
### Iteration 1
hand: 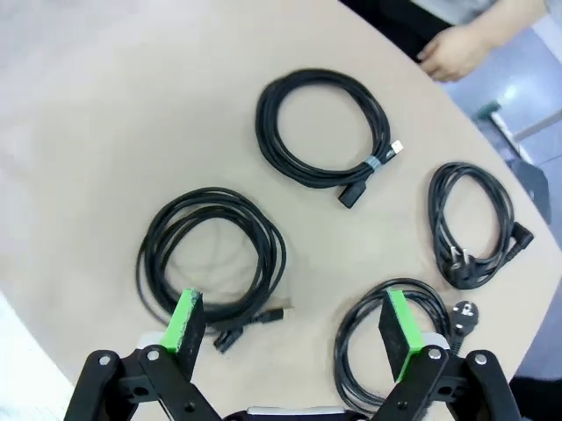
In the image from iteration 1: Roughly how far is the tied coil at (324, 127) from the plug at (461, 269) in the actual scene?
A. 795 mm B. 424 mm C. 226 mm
C.
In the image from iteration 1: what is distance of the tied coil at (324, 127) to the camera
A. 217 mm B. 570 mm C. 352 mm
C.

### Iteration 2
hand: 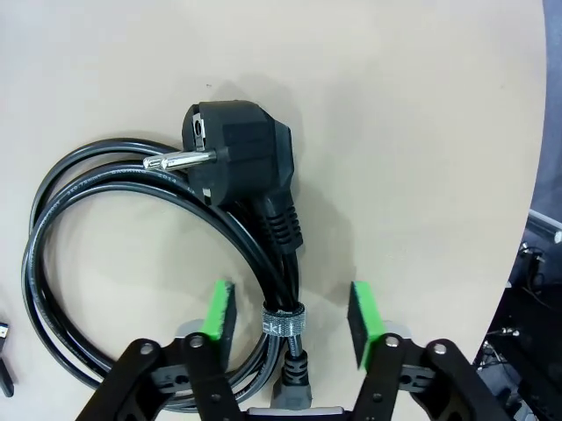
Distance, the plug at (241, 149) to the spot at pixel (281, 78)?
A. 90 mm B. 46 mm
B.
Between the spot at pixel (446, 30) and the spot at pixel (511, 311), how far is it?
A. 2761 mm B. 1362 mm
B.

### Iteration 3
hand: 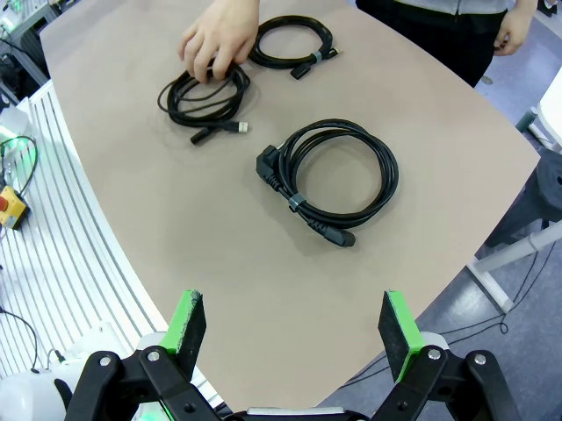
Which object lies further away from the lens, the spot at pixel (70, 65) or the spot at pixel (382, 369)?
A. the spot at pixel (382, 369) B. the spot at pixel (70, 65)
A.
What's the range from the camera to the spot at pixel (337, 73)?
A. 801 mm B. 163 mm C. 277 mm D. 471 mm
D.
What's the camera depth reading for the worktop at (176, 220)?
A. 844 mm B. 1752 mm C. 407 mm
C.

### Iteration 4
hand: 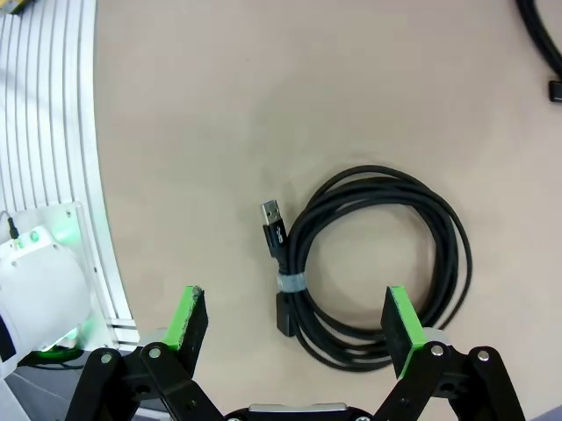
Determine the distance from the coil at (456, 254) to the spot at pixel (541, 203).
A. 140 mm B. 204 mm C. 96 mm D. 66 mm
C.
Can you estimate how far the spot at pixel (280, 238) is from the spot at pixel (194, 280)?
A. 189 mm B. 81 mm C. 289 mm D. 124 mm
B.
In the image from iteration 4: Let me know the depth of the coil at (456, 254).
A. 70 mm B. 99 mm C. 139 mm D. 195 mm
D.
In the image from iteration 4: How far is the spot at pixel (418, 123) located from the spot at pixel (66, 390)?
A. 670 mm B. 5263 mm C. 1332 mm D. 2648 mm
D.
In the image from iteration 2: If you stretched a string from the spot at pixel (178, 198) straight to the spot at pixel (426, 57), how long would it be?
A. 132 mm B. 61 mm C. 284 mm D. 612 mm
A.
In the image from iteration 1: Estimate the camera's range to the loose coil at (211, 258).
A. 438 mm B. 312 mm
B.
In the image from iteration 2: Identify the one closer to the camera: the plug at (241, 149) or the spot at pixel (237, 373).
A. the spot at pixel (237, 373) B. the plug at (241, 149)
B.
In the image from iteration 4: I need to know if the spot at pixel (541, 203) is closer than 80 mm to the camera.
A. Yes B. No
B.
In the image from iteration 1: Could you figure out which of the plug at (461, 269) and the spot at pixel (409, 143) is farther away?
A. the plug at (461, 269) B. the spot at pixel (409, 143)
B.
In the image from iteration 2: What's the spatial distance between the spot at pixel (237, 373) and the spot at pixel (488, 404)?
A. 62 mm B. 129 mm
B.
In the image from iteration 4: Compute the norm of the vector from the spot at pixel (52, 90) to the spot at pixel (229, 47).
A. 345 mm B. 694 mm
A.
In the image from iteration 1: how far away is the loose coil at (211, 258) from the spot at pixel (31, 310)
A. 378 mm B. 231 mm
B.
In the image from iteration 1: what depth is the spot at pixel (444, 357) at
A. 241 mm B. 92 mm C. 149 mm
B.
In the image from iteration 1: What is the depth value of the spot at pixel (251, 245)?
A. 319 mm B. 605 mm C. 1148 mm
A.
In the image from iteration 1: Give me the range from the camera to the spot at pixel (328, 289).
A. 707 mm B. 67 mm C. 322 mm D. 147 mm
C.
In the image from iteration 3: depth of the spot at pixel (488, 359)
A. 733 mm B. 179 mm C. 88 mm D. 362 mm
C.
